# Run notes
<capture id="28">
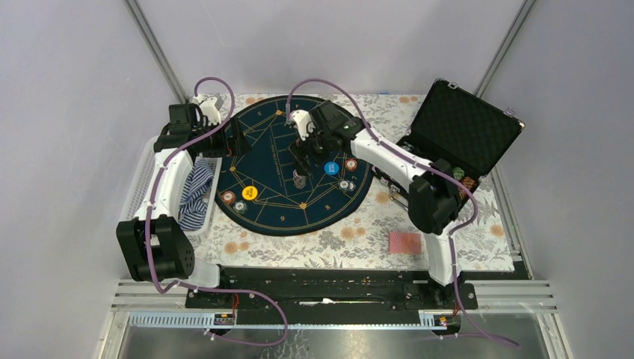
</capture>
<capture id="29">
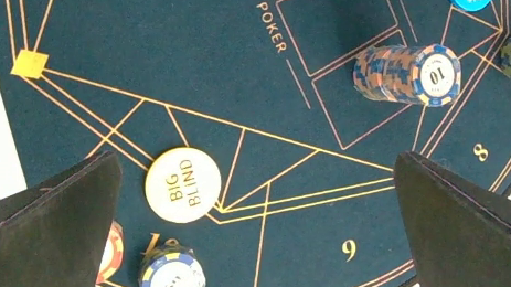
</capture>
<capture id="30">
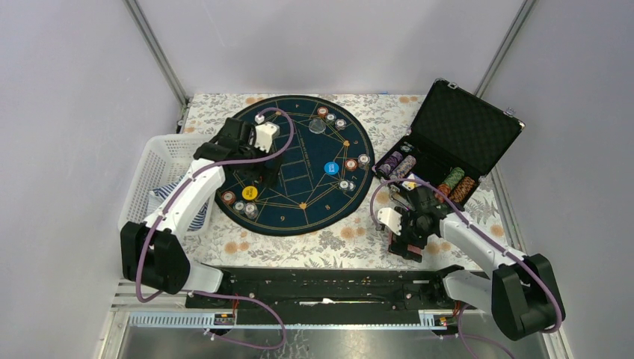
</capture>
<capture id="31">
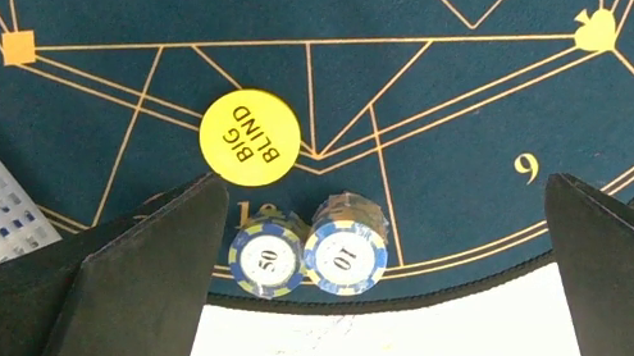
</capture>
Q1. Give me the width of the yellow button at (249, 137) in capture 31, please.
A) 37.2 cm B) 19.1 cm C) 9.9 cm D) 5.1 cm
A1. D)

